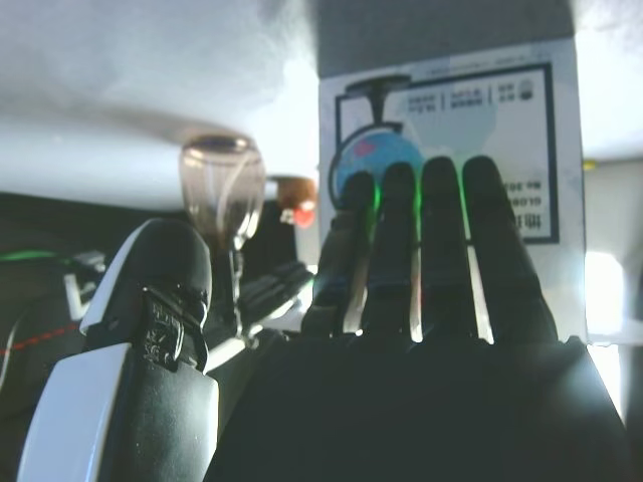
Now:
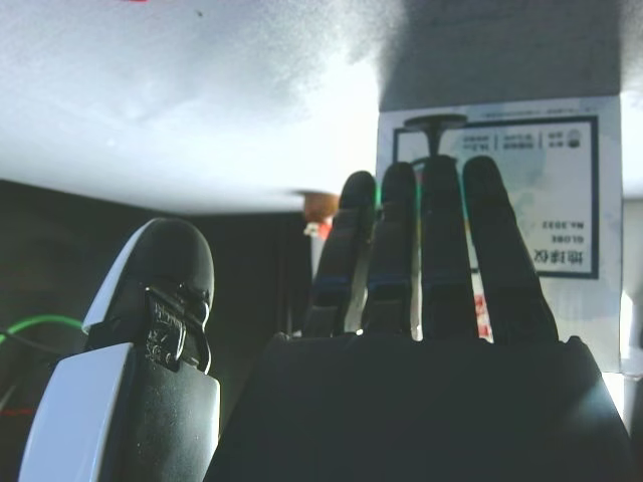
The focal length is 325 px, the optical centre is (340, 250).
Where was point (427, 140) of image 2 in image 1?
[370, 105]
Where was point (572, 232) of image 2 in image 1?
[528, 194]
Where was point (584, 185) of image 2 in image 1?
[539, 140]
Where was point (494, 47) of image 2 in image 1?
out of view
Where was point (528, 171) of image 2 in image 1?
[479, 130]
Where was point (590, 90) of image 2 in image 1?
[540, 34]
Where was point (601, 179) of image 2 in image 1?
[557, 132]
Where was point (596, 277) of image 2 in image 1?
[556, 241]
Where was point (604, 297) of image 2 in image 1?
[566, 263]
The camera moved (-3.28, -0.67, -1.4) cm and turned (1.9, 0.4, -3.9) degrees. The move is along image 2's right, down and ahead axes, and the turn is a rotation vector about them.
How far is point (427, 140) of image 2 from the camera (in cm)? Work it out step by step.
Match in image 1: (370, 105)
Lens distortion: small
Corrected for the turn = (370, 105) rotated by (-1.9, -0.4, 3.9) degrees = (377, 120)
Shift in x = 377 - 427 = -50 px
Pixels from centre = 377 - 340 = 37 px
Depth = (focal length * move right - pixels from centre * move ahead) / shift = (325 * (-3.28) - 37 * (-1.4)) / (-50) = (-1066 - (-51.8)) / (-50) = -1014.2 / (-50) = 20.3 cm
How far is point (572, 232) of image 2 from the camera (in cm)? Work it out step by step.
Match in image 1: (528, 194)
Lens distortion: small
Corrected for the turn = (528, 194) rotated by (-1.9, -0.4, 3.9) degrees = (527, 218)
Shift in x = 527 - 572 = -45 px
Pixels from centre = 527 - 340 = 187 px
Depth = (focal length * move right - pixels from centre * move ahead) / shift = (325 * (-3.28) - 187 * (-1.4)) / (-45) = (-1066 - (-261.8)) / (-45) = -804.2 / (-45) = 17.9 cm
